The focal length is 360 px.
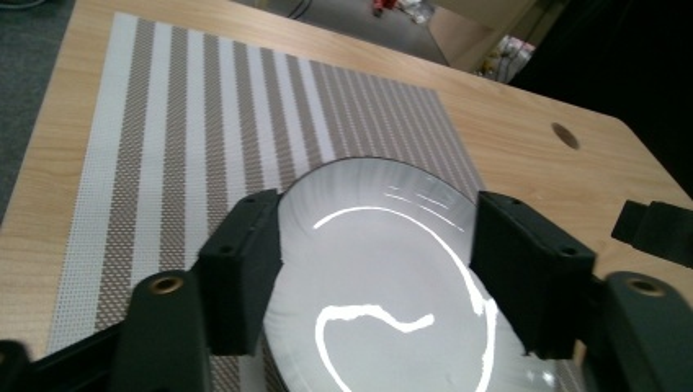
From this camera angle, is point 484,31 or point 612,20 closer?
point 612,20

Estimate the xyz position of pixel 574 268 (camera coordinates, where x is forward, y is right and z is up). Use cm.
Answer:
(6.9, 4.4, -1.4)

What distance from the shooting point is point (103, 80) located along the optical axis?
21.3 centimetres

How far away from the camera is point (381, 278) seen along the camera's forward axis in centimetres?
21.8

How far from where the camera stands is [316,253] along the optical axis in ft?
0.683

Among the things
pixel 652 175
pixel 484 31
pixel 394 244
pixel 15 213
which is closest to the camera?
pixel 15 213

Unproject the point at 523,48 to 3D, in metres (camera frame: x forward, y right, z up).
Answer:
(2.084, 1.047, 0.877)

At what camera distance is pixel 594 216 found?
38.7cm

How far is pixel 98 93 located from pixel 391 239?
0.199m

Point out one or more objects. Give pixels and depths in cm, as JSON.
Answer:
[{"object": "plate", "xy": [384, 276], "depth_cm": 22.0}]

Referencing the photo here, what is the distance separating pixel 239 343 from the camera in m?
0.073

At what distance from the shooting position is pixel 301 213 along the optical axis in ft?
0.662

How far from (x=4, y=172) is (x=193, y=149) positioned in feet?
2.833

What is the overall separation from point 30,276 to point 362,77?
285 mm

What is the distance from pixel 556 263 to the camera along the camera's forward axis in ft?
0.226

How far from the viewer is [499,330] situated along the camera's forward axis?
0.223 m

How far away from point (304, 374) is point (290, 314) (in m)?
0.029

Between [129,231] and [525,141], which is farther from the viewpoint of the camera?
[525,141]
